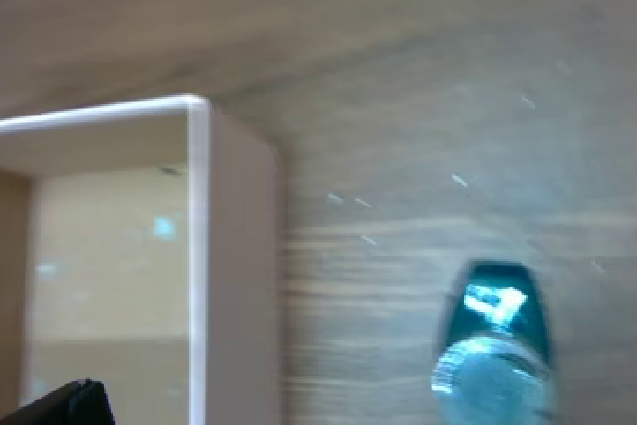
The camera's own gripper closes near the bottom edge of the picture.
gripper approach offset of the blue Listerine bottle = 2 inches
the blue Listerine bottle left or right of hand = right
